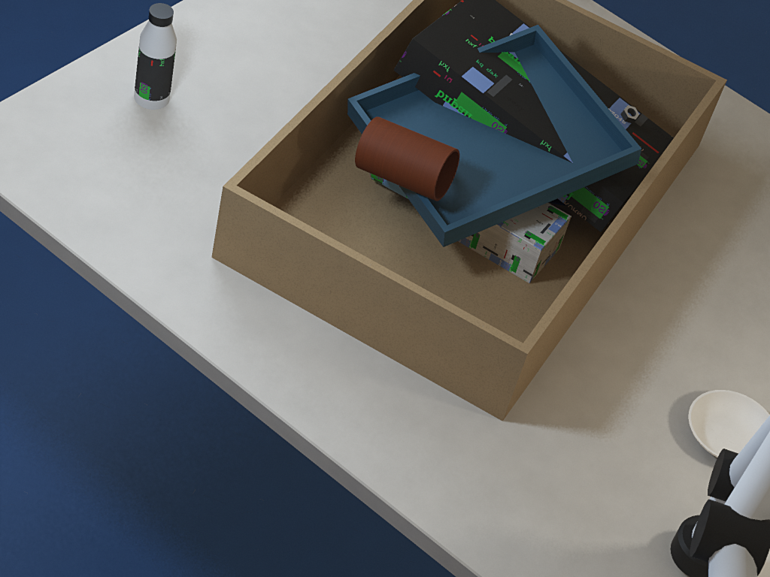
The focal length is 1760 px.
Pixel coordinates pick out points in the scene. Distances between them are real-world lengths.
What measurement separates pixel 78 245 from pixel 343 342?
33.4 centimetres

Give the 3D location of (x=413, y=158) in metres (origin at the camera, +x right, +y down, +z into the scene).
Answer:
(0.034, -0.153, 2.061)

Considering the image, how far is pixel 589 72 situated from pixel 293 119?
1.635 feet

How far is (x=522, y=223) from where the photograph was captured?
2.142m

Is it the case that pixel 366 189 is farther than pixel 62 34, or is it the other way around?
pixel 62 34

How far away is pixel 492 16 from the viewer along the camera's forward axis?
2.308 m

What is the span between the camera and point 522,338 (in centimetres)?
209.8

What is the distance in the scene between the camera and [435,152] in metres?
2.060

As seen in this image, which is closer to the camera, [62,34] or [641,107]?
[641,107]

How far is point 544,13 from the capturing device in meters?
2.386

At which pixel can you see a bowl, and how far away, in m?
(725,420), 2.067 m

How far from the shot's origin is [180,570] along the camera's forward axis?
255.8 centimetres

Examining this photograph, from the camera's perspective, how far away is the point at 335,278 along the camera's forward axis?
2.008 m

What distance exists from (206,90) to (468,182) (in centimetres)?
39.1

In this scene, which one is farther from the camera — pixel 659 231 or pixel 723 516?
pixel 659 231

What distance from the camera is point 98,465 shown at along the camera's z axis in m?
2.656

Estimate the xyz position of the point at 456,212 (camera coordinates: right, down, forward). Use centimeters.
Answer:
(8.6, -9.1, 211.3)

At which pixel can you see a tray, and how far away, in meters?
[500, 158], 2.166 meters

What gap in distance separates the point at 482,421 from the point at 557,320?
143 millimetres
